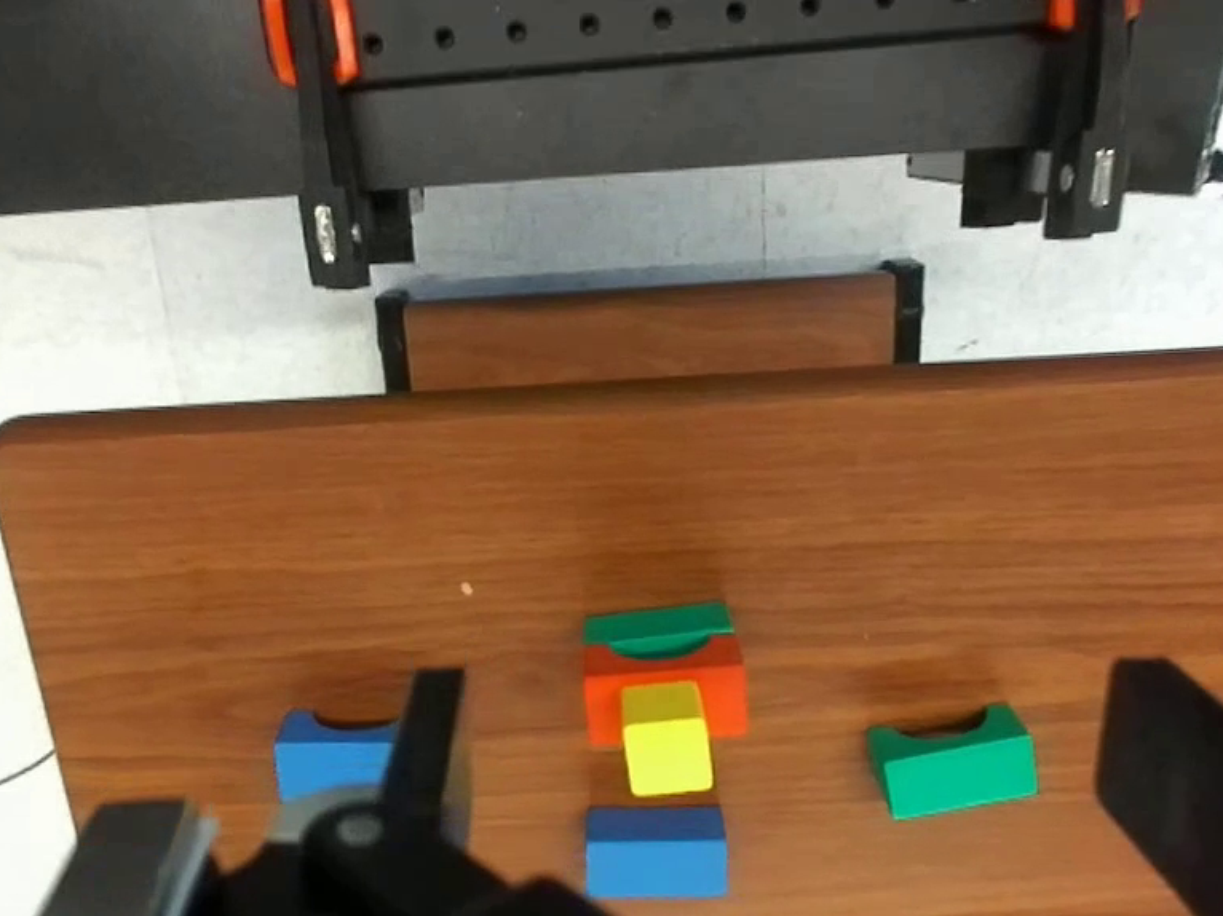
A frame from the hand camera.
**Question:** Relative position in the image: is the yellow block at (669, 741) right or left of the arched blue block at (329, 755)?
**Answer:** right

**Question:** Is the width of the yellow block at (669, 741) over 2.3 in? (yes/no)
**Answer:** No

